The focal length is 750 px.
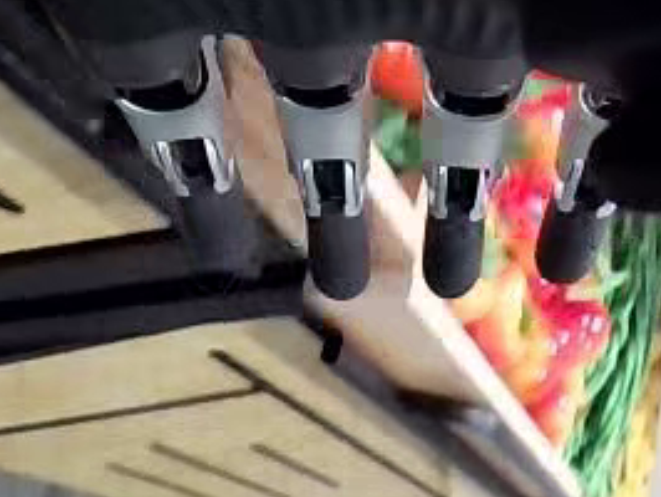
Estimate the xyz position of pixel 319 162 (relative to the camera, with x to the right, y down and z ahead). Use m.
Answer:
(-0.002, -0.020, 0.189)

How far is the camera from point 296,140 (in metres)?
0.184

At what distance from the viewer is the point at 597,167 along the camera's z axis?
0.085 m

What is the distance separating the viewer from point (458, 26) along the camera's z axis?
100 mm

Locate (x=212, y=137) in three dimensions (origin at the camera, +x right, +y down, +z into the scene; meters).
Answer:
(-0.024, -0.022, 0.176)

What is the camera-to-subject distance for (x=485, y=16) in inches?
3.73

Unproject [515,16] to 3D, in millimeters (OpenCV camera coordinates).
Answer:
(21, -26, 87)

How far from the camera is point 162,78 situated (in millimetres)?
153

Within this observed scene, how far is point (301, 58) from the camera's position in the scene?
0.149m

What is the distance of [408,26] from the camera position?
108mm

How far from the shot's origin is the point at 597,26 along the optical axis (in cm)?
7.2

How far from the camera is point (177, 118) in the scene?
167 mm
